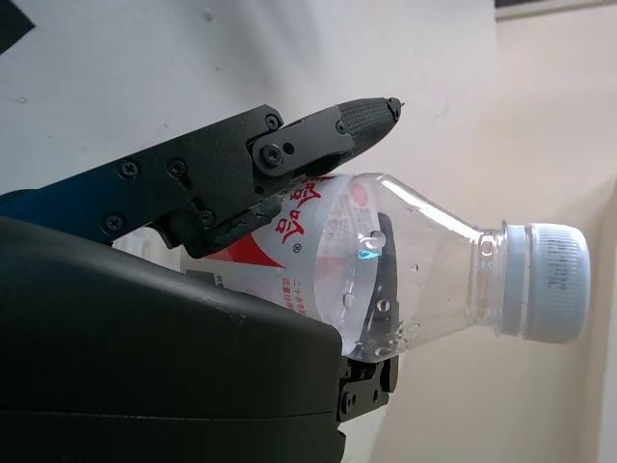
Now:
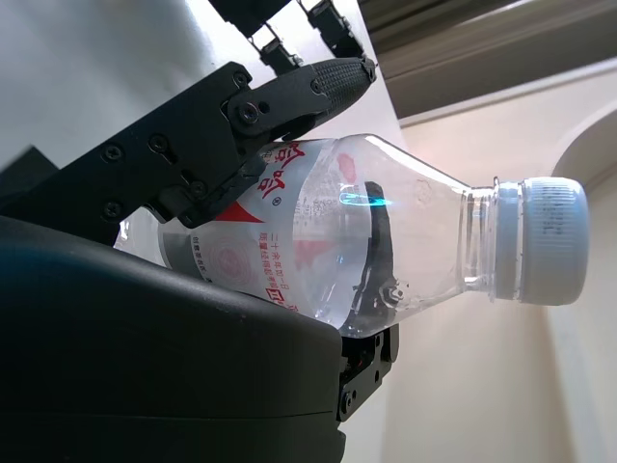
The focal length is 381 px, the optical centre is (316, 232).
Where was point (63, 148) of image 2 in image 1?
out of view
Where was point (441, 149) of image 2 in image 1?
[544, 34]
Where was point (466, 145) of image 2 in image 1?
[581, 30]
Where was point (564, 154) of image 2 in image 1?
out of view
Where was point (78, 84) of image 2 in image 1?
out of view
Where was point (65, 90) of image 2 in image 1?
out of view
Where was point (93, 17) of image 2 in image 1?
out of view
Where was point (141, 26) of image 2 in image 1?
out of view
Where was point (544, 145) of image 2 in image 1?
out of view
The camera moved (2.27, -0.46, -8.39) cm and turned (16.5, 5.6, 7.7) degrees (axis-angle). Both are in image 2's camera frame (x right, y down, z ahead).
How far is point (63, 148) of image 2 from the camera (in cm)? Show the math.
In image 1: out of view, so can't triangulate
Depth ≈ 22.0 cm
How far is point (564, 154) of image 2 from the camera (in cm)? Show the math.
In image 1: out of view, so can't triangulate
Depth ≈ 79.7 cm
